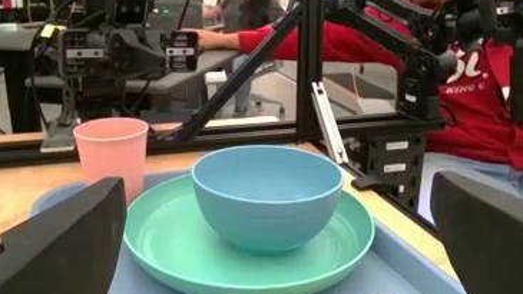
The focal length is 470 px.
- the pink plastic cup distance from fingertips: 41.5 cm
